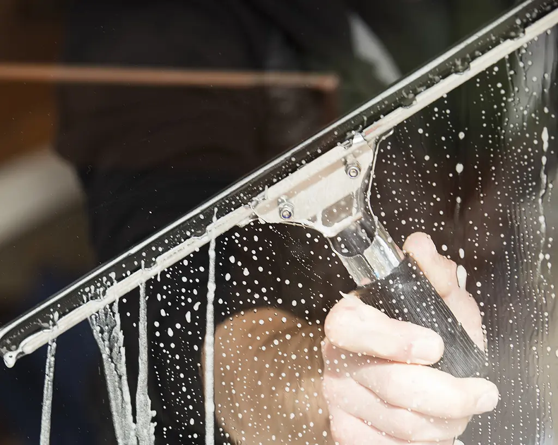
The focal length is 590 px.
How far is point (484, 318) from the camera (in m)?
0.318
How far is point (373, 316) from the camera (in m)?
0.307
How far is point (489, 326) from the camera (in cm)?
31.8
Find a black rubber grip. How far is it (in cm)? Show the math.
Position in the image: (425, 313)
Endpoints: (384, 278), (485, 374)
Size in the image = √((485 − 384)² + (374 − 278)²) = 139 px
True size ≈ 7.2 cm
Depth = focal length × true size ÷ size in the image = 590 × 7.2 ÷ 139 = 30.6 cm
